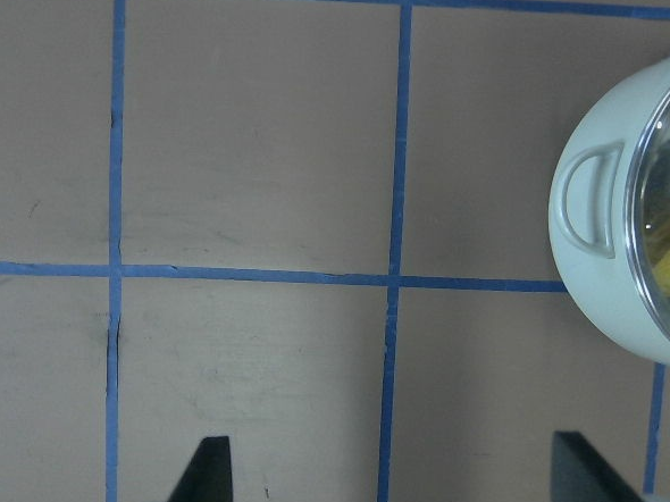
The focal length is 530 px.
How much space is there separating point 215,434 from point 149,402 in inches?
2.51

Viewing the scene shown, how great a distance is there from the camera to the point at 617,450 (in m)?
0.462

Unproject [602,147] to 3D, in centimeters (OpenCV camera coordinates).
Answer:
(17.1, -6.7, 33.3)

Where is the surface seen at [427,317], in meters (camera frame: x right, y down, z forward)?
(0.081, 0.058, 0.456)

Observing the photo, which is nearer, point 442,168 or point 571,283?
point 571,283

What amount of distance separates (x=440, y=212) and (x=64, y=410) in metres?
0.370

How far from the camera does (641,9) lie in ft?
1.445

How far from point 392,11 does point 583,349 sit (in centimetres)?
33.5

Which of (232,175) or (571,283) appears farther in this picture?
(232,175)

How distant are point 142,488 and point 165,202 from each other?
25.3cm

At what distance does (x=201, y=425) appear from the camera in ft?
1.518

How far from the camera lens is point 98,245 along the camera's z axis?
17.88 inches

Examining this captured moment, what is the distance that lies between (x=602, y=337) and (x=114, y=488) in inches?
17.77

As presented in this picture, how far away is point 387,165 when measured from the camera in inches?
17.67

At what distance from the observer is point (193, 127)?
44.8 centimetres

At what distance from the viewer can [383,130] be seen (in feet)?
1.467

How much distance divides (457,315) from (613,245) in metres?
0.156

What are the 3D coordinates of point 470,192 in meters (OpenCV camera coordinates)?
(0.117, -0.050, 0.450)

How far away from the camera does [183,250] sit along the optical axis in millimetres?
454

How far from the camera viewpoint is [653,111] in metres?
0.315
